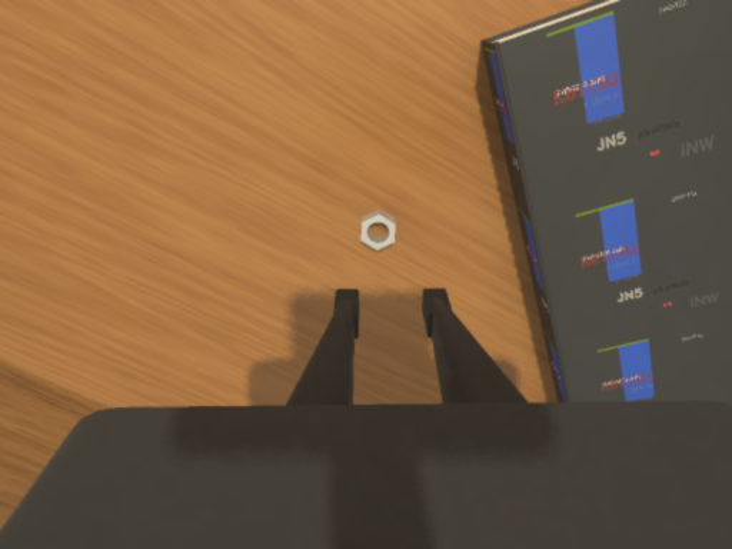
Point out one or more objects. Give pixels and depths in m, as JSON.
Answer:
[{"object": "book", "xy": [625, 192], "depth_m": 0.201}, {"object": "nut", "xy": [373, 239], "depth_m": 0.245}]

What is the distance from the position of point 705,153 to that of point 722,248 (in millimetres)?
43

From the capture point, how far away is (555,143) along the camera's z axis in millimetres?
193

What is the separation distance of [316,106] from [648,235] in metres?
0.15

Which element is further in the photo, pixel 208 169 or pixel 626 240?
pixel 208 169

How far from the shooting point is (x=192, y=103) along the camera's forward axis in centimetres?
22.5

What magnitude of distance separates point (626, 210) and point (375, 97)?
0.12m

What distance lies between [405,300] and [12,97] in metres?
0.21

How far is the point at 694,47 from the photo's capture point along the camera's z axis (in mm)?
176

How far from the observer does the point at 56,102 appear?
22.7cm

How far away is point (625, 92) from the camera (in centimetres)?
18.4

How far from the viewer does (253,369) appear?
29.1 cm

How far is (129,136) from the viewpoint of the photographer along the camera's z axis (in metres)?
0.23

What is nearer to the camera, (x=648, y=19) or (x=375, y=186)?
(x=648, y=19)

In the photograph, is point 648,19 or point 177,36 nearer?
point 648,19

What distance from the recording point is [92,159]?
0.24m

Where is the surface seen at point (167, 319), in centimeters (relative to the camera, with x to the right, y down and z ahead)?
(-11.0, 2.5, 27.8)

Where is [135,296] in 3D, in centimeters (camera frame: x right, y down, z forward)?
(-12.5, 1.2, 27.2)
